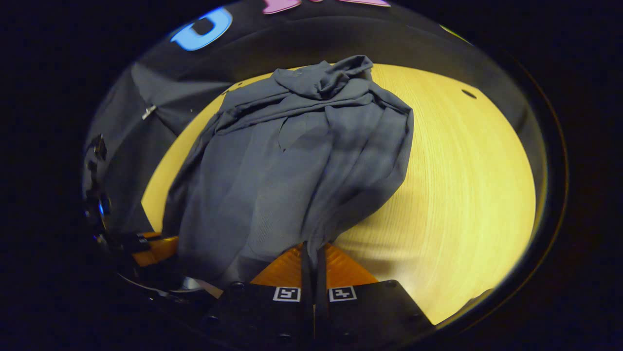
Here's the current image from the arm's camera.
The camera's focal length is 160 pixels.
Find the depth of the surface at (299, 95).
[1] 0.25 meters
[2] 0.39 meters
1
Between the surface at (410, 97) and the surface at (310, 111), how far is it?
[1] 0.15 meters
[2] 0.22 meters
2
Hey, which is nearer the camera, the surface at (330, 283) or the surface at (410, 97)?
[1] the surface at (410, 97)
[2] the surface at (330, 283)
2
